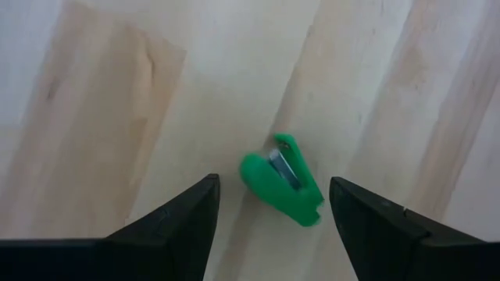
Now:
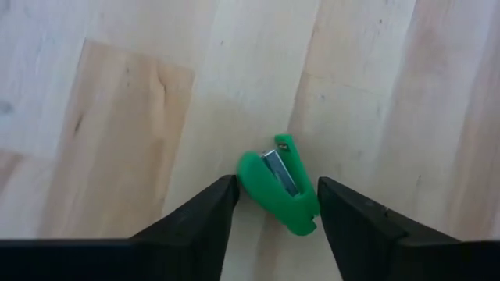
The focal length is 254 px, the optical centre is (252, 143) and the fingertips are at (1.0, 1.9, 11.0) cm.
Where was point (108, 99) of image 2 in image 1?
[88, 68]
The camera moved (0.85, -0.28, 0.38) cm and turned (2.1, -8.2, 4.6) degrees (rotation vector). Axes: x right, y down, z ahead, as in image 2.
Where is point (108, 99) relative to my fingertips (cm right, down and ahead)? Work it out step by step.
In image 1: (88, 68)
Lens distortion: small
With the camera's turn undone = (88, 68) rotated by (-2.1, 8.2, -4.6) degrees = (132, 94)
Shift in x = 132 − 108 = 24 px
Pixels from centre = 132 − 252 = -120 px
Depth = (focal length × move right − pixels from centre × move ahead) ÷ shift = (254 × 0.85 − (-120) × 0.38) ÷ 24 = (215.9 − (-45.6)) ÷ 24 = 261.5 ÷ 24 = 10.9 cm
Right of the camera = (x − centre x) × depth ÷ focal length = (108 − 252) × 10.9 ÷ 254 = -6.2 cm
Down from the camera = (y − centre y) × depth ÷ focal length = (99 − 143) × 10.9 ÷ 254 = -1.9 cm
From the fingertips = (right, down, depth) − fingertips = (-6.2, -1.9, 10.9) − (1.0, 1.9, 11.0) = (-7.2, -3.8, -0.1) cm
Between the fingers? no
